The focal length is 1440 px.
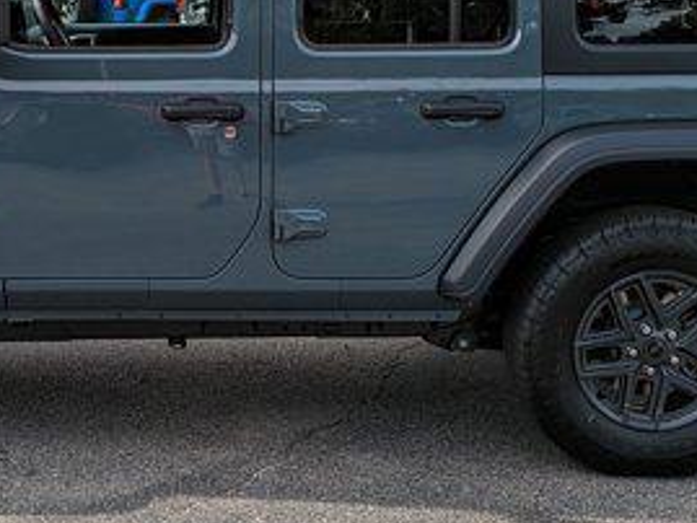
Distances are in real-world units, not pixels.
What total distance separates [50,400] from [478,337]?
1601 mm

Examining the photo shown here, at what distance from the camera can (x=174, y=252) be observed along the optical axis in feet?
14.7

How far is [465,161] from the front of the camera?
453 centimetres

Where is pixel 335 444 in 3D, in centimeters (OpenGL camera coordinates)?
(-5, -62, -497)

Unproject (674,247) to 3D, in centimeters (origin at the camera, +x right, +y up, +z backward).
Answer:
(99, 5, -456)

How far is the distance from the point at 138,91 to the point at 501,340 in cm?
149

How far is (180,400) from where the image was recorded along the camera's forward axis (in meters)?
5.39

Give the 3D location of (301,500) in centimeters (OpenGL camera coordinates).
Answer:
(-15, -72, -443)

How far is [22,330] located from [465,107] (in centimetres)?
156

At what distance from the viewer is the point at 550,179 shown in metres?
4.48

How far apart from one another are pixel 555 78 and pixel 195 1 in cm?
132

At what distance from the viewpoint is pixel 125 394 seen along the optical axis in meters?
5.41

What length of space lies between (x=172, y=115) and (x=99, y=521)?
1.24 meters

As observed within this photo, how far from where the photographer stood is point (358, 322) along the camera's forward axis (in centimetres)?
462

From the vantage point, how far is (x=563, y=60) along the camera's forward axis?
4.55 meters

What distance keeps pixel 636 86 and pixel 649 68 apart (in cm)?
8

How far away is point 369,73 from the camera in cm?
448

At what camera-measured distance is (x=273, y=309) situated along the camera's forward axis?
456 cm
